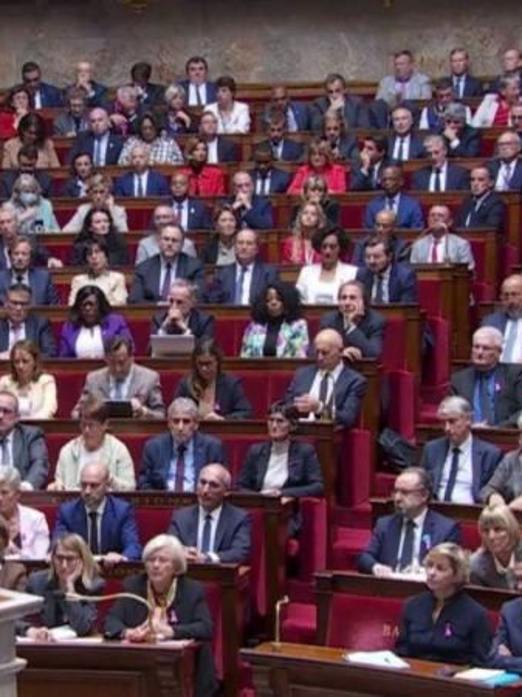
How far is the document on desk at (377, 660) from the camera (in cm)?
773.0
